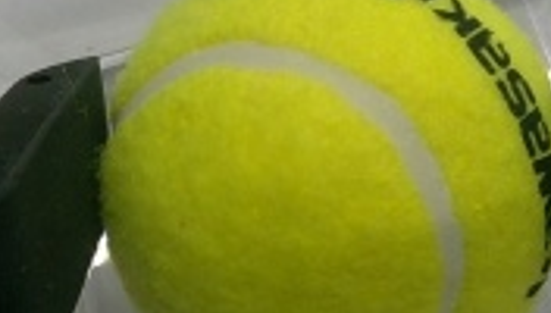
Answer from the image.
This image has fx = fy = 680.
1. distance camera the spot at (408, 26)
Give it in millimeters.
about 86 millimeters
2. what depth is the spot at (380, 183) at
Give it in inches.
about 3.2 inches
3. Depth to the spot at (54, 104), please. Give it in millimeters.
about 92 millimeters
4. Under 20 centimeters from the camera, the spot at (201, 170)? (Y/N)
Y
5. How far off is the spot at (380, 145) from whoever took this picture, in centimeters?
about 8.1 centimeters
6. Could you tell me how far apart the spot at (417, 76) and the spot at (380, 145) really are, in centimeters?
about 1.0 centimeters
